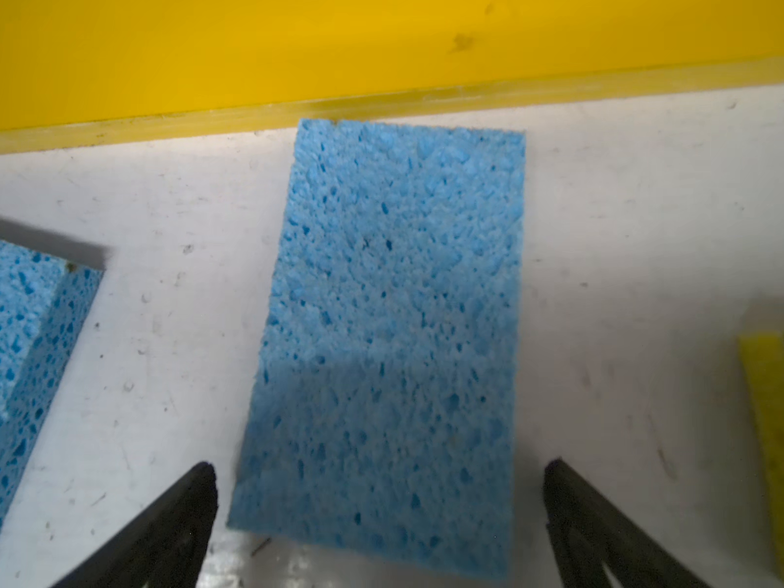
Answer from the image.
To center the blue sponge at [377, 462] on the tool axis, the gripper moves 0.000 m right and 0.007 m up.
